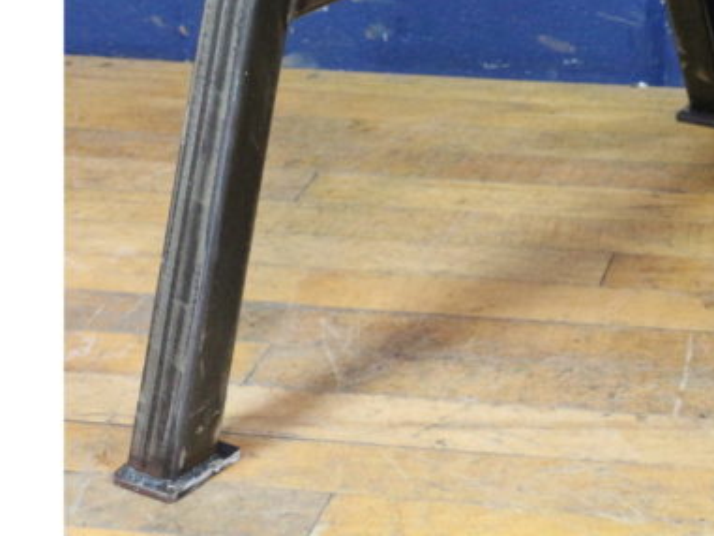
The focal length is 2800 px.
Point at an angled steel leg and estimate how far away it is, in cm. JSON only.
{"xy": [235, 60], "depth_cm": 134.9}
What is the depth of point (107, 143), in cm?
182.3
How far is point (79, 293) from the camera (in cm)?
157.7
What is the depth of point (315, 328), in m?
1.529
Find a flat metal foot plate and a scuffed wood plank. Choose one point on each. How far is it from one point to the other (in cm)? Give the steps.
Flat metal foot plate: at (178, 482), depth ≈ 136.1 cm
Scuffed wood plank: at (518, 430), depth ≈ 141.1 cm
Difference in the image plane ≈ 16.5 cm
Depth difference = 141.1 - 136.1 = 5.0 cm
Straight-line distance = √(difference in the image plane² + depth difference²) = √(16.5² + 5.0²) = 17.2 cm
